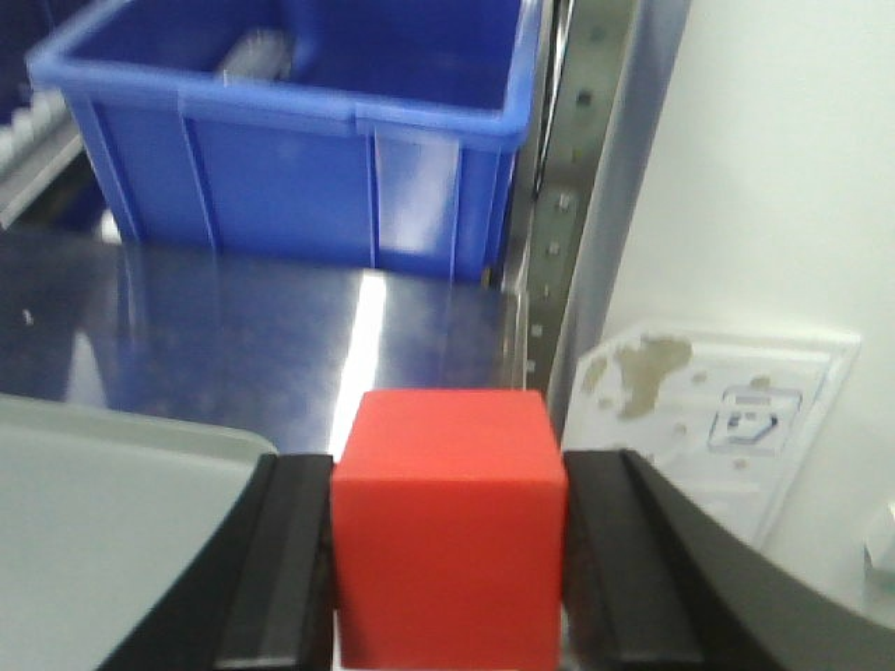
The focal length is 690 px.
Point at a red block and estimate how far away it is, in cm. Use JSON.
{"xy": [449, 478], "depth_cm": 9.4}
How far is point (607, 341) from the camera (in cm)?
82.3
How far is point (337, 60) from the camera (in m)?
0.88
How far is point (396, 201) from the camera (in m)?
0.52
